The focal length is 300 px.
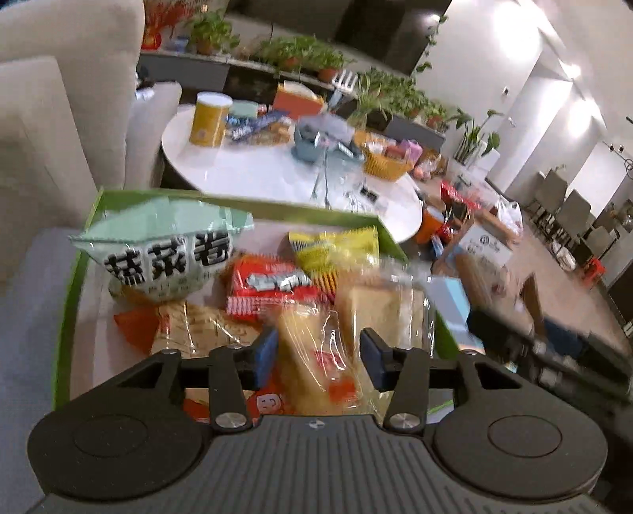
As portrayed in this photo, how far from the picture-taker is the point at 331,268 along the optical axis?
0.208 metres

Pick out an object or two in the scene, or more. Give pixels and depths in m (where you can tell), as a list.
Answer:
- green box (71, 301): 0.117 m
- red packet (273, 287): 0.190 m
- clear bread pack (380, 308)
- yellow rice-cracker packet (317, 356)
- pale green bag (166, 253): 0.120 m

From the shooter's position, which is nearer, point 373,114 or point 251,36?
point 251,36

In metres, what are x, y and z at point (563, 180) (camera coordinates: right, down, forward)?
(2.841, -0.961, 2.392)

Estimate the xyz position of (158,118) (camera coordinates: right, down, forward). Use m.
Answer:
(-0.320, -0.297, 0.484)

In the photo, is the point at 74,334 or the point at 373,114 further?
the point at 373,114

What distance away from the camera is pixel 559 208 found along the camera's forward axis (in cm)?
252.4

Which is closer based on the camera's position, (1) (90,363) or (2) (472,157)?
(1) (90,363)

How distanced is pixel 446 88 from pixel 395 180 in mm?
1956

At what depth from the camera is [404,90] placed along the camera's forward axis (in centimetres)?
188.6

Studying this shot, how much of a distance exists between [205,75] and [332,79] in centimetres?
85.0

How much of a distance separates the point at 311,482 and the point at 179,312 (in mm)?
126

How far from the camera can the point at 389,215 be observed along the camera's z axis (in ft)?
2.112

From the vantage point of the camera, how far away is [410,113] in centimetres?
199.8

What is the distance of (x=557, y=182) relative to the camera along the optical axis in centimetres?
248.1

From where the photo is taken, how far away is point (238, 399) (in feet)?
0.222

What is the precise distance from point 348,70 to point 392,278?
6.967ft

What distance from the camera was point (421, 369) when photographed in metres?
0.082
